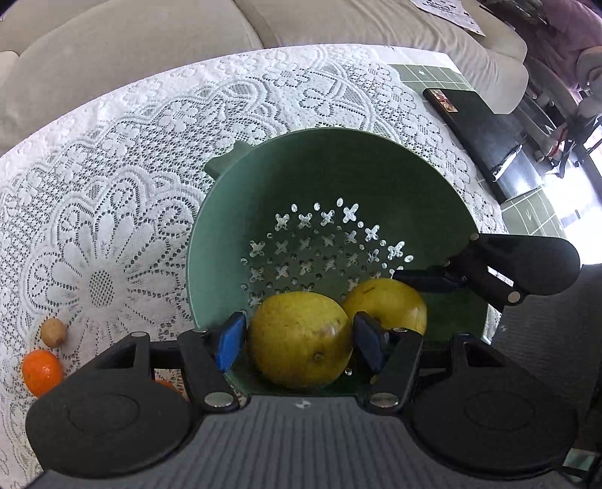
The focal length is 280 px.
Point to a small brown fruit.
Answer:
(54, 332)

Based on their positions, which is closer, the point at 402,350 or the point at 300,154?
the point at 402,350

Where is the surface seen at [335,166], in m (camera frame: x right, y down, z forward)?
(0.025, -0.067, 0.211)

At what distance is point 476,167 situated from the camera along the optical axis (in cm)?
31.7

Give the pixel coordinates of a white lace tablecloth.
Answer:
(131,150)

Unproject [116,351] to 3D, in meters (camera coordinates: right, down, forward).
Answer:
(-0.063, 0.034, 0.076)

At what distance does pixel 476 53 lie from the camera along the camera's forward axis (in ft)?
1.778

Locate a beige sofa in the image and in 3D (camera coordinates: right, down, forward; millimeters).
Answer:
(112,56), at (-336, -345, 319)

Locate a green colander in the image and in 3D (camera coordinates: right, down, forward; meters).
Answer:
[263, 180], at (-0.028, -0.051, 0.198)

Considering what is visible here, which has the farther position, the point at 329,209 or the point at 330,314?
the point at 329,209

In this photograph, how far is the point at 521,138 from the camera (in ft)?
3.470

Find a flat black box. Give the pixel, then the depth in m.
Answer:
[474, 127], 0.331 m

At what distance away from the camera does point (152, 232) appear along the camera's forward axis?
9.02 inches

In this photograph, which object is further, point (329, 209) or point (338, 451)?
point (329, 209)

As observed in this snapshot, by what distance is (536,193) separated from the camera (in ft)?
1.082

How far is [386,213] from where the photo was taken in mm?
238

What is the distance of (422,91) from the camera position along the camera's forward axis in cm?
36.2

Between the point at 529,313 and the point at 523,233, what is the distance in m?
0.280

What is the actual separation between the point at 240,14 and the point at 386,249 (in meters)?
0.556

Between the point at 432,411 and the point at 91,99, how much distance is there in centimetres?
50.1

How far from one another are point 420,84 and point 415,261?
1.068ft

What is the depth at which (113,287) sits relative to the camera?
0.207 metres

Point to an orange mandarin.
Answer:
(41,372)
